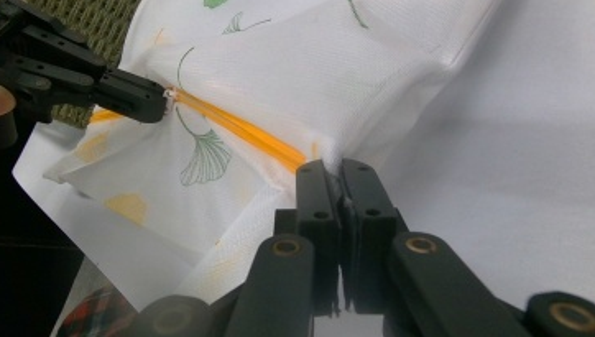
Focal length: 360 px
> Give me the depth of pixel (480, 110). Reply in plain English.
Pixel (480, 110) appears at a camera distance of 14.2cm.
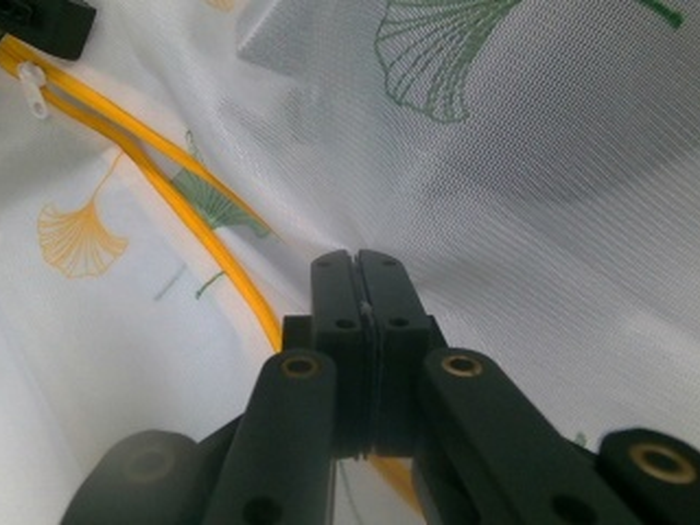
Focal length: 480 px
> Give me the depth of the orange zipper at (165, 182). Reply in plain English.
The orange zipper at (165, 182) appears at a camera distance of 18.8cm.
